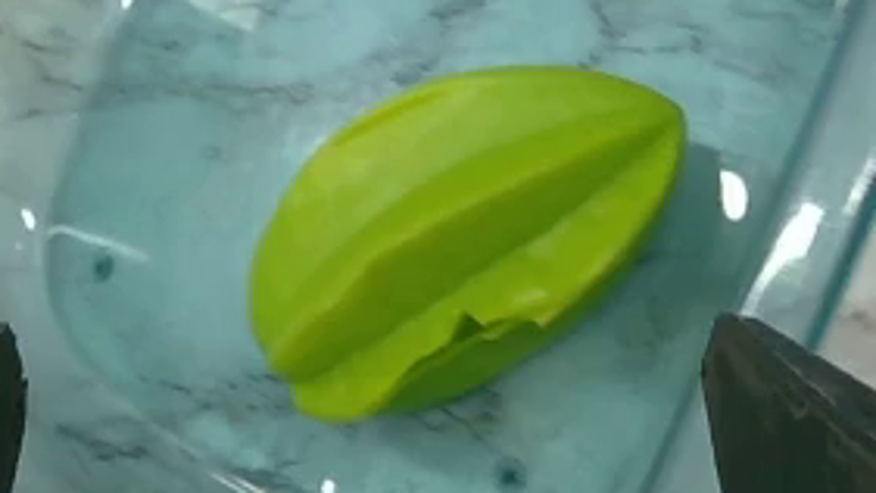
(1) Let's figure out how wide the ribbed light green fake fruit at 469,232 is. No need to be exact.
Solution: ~58 millimetres
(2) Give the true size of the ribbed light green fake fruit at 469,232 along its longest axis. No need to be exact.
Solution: ~94 millimetres
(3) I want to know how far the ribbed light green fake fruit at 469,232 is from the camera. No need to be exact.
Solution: ~237 millimetres
